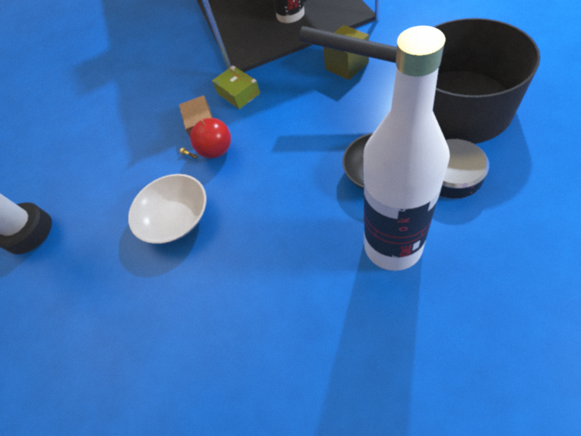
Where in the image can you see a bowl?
(167, 208)

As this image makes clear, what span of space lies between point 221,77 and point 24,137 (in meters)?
0.423

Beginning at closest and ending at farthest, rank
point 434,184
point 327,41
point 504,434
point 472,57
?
point 434,184
point 504,434
point 327,41
point 472,57

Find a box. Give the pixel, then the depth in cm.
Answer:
(236, 86), 67.7 cm

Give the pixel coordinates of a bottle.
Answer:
[405, 157]

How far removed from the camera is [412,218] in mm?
374

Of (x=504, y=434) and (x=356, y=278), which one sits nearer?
(x=504, y=434)

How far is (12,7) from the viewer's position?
107.4 cm

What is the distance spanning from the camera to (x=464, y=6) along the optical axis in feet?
2.403

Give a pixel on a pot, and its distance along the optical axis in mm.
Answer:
[464,71], 639 mm

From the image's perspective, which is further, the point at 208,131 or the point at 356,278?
the point at 208,131

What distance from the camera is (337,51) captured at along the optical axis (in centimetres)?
64.9

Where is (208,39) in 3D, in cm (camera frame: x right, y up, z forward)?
(-18.1, 39.1, 82.5)

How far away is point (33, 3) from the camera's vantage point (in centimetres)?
106.5

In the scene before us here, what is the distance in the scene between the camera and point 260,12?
32.58 inches

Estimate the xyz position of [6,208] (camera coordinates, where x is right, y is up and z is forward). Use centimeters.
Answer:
(-42.1, 1.3, 55.9)

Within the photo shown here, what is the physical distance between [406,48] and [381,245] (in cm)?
23.9

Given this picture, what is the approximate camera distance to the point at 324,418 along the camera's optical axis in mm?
413

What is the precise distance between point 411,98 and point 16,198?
2.307ft

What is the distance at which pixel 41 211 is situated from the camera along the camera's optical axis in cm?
60.8

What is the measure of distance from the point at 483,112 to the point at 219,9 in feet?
2.115
